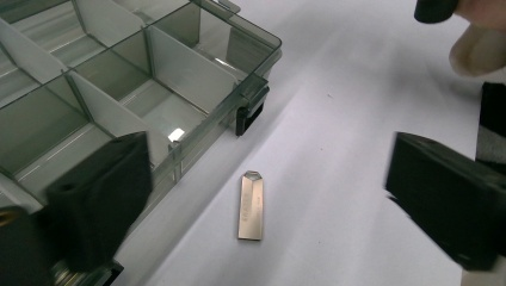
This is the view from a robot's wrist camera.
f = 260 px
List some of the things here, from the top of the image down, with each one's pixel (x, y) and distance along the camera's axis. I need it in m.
1. clear plastic compartment box: [76, 76], 0.116 m
2. metal usb flash drive: [252, 204], 0.144 m

